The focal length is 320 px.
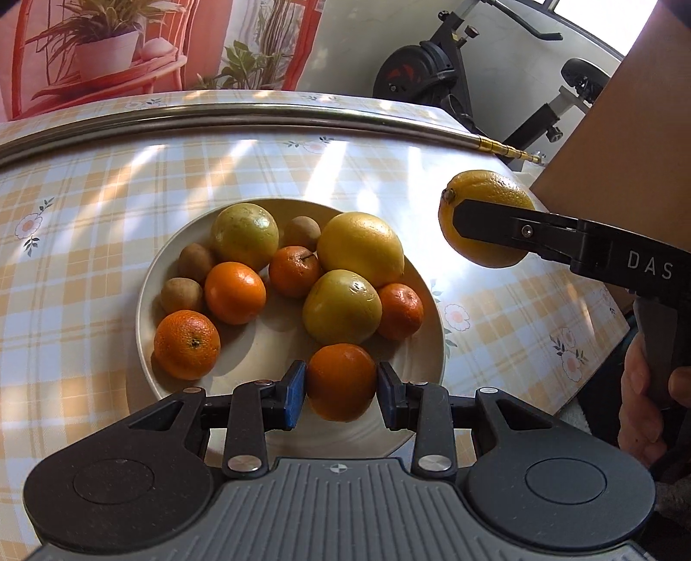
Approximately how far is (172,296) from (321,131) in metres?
0.30

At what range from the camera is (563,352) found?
0.28 metres

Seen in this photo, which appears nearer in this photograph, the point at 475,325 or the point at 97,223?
the point at 97,223

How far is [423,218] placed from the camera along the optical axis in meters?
0.33

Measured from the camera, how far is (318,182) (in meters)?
0.31

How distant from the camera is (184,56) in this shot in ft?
1.76

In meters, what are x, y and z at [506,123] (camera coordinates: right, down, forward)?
(0.711, -0.720, 1.106)

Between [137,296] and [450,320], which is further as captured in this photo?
[450,320]

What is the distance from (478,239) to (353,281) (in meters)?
0.08

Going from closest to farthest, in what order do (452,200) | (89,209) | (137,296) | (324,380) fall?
(324,380) → (452,200) → (137,296) → (89,209)

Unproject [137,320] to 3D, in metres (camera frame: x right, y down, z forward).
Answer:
(-0.108, 0.015, 0.149)

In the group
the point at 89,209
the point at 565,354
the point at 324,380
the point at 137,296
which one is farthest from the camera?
the point at 565,354

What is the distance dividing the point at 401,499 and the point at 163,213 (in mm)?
258

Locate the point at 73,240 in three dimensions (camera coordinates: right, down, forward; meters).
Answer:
(-0.209, -0.041, 0.187)

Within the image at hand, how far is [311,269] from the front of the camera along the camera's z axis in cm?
20.6

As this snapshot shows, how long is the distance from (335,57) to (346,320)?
1539 millimetres

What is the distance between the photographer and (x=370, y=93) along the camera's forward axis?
145.0 centimetres

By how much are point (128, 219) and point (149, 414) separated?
0.20m

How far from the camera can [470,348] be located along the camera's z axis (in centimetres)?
24.4

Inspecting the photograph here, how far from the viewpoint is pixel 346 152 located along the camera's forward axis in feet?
1.18

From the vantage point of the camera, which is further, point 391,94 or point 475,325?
point 391,94

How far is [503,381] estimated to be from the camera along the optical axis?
0.23 meters

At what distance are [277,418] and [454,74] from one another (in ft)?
4.26
